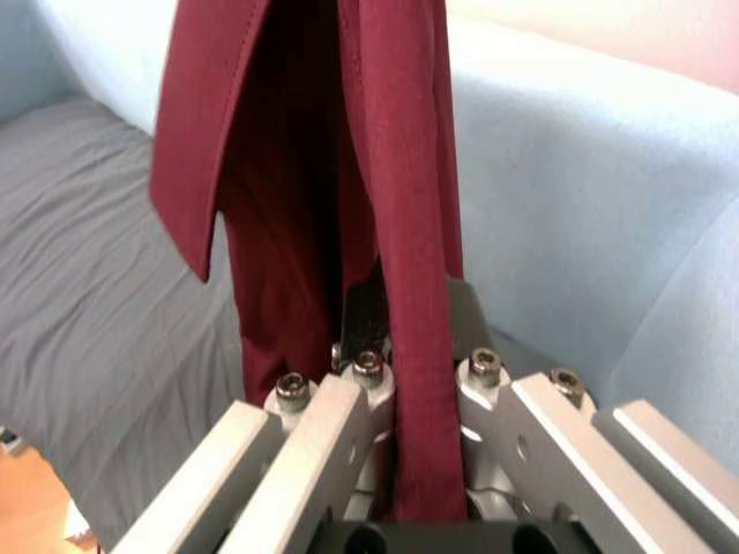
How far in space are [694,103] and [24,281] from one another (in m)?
1.220

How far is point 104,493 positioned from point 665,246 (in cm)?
87.0

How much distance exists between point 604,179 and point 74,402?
90.3 cm

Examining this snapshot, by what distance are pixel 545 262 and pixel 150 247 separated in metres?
0.796

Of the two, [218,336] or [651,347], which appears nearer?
[651,347]

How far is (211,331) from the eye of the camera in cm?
70.9

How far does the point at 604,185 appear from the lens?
0.508 m

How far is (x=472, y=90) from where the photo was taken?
1.834 ft

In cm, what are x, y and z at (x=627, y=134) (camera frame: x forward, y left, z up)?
(48.0, -33.8, 14.0)

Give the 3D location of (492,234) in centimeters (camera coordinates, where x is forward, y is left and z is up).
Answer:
(64.2, -21.6, 5.7)

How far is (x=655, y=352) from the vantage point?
49.1 cm

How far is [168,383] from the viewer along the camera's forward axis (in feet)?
2.177

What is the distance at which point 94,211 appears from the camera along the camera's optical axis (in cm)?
89.7

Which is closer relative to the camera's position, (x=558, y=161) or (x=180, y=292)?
(x=558, y=161)

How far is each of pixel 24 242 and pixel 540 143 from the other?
1093 mm

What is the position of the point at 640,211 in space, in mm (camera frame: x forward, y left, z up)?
(492, -363, 67)

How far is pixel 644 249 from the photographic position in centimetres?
50.4

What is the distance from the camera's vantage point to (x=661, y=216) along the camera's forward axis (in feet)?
1.569

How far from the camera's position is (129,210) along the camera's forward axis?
893mm

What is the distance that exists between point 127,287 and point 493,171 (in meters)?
0.730
